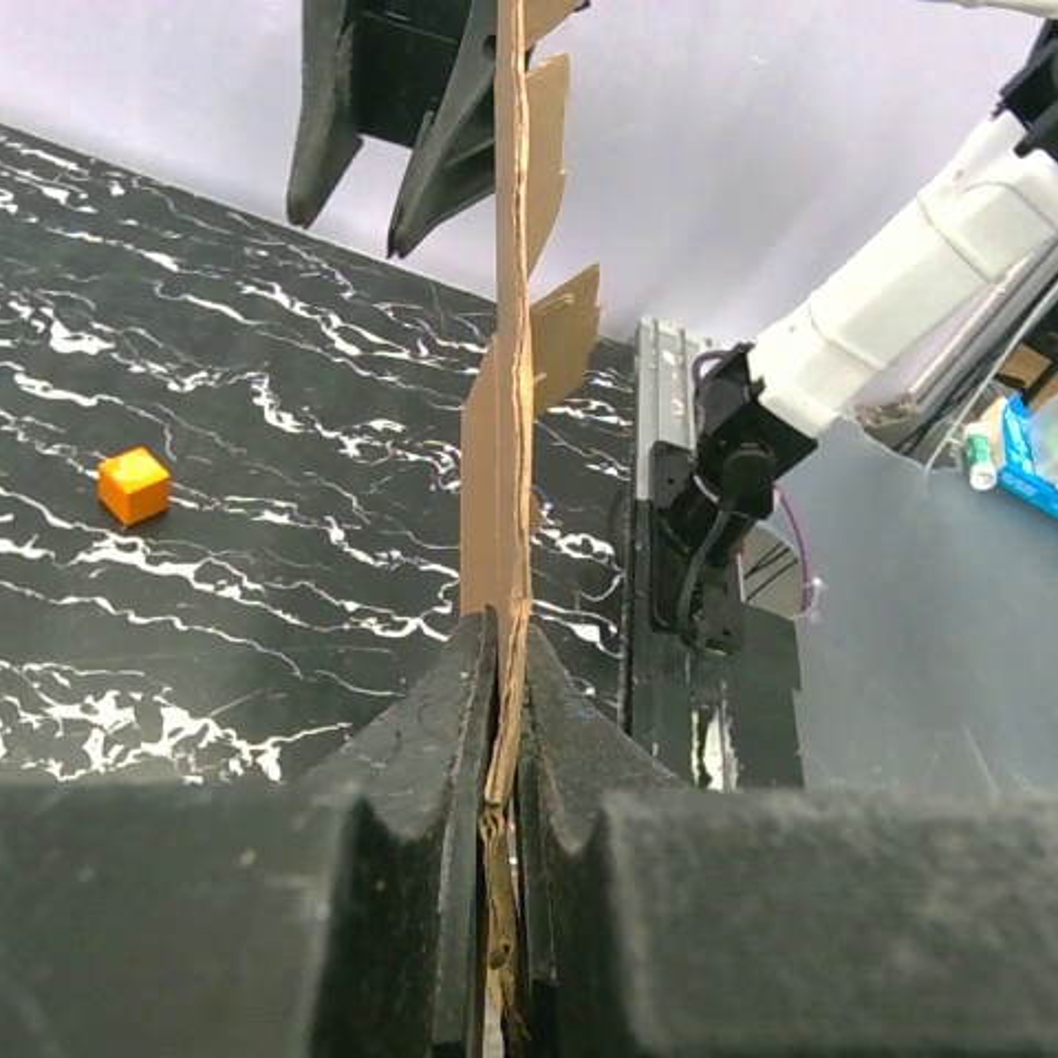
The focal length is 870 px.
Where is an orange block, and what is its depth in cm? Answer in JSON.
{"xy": [135, 483], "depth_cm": 49.1}
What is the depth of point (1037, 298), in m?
0.752
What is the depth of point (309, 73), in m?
0.321
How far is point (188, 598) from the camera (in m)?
0.486
